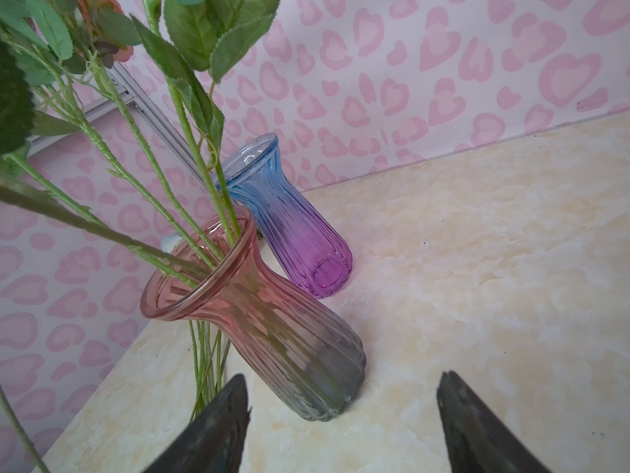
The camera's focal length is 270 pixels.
how far ahead along the gripper direction is the vase at (x=298, y=344)
[inches] A rough figure will do.
Approximately 4 inches.

Side of the vase at (x=298, y=344) with respect to the end effector: left or right?
Left.

